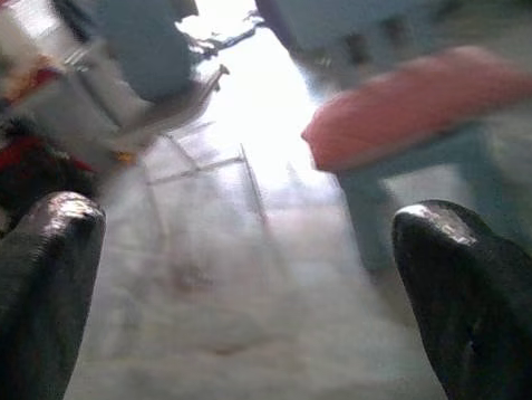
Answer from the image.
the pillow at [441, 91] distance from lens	0.86 metres
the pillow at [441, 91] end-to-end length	0.40 metres
